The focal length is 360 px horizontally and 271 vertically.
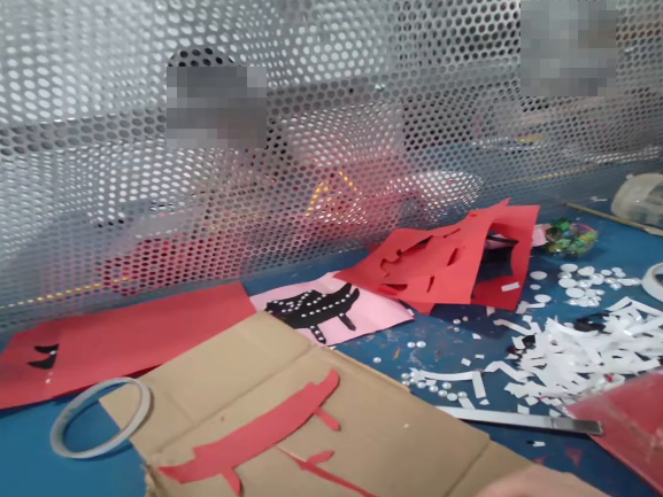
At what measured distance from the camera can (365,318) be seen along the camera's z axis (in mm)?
381

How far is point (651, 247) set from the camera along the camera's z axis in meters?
0.435

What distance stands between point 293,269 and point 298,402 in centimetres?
26.9

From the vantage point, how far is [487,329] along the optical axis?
0.343 meters

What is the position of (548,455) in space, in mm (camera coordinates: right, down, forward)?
(149, 189, 217)

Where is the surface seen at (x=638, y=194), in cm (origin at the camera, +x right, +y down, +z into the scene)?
(41.2, -9.5, 47.1)

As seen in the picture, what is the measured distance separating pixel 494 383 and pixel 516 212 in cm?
22.9

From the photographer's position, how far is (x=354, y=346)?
1.147 feet

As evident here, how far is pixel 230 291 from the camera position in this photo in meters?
0.496

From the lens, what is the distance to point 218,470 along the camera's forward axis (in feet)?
0.807

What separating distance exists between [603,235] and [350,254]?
35.3cm

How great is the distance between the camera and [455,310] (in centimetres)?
37.7

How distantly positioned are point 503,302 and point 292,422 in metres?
0.260

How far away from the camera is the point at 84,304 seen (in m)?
0.495

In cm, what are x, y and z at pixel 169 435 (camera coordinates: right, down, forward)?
(-13.2, 20.2, 28.4)

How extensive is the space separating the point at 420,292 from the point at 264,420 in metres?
0.220

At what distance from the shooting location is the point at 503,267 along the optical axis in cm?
43.6
